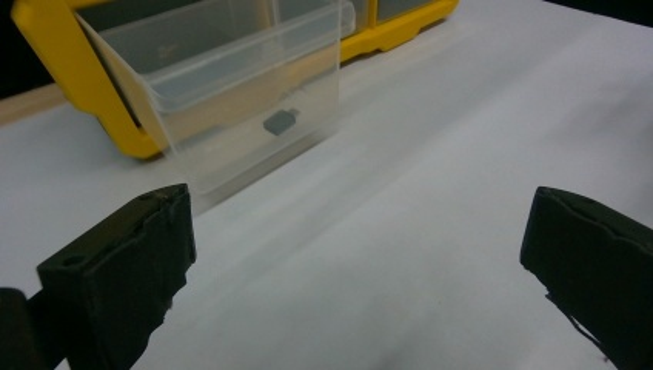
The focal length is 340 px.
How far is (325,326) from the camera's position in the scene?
0.168 m

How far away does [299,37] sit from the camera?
0.170 m

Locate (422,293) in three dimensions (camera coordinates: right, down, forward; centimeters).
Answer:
(5.1, 5.8, 17.8)

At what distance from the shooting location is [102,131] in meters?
0.279

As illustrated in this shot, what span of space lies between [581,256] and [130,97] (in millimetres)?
226

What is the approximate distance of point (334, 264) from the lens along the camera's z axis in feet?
0.627

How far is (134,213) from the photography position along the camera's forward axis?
7.2cm

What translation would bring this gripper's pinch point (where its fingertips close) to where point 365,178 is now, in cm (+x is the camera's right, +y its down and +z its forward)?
(1.8, -1.3, 12.2)

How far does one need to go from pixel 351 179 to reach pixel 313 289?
0.084 metres

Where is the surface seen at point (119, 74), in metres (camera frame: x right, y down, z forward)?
(-0.111, -0.059, 0.178)

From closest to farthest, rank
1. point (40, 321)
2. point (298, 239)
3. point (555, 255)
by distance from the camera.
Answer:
point (40, 321) < point (555, 255) < point (298, 239)

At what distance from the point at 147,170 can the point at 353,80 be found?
19.6 cm

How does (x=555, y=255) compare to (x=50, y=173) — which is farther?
(x=50, y=173)

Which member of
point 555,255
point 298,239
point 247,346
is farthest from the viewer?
point 298,239

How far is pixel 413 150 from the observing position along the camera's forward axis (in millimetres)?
252

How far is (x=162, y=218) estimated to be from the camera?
7.5 centimetres

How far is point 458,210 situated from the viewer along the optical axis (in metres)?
0.214

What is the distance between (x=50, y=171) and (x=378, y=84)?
0.909 ft

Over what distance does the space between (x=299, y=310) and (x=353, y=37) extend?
26.3cm

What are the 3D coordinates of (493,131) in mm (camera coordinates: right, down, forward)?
(132, -42, 264)

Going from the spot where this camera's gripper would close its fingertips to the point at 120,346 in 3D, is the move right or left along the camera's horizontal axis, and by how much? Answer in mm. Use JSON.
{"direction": "left", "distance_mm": 48}

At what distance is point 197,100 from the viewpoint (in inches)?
5.78

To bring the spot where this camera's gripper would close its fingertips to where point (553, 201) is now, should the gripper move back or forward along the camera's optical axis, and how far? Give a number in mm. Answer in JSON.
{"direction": "back", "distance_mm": 36}

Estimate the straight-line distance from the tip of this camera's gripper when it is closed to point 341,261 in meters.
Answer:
0.087

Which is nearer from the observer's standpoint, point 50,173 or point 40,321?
point 40,321

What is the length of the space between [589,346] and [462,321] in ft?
0.191
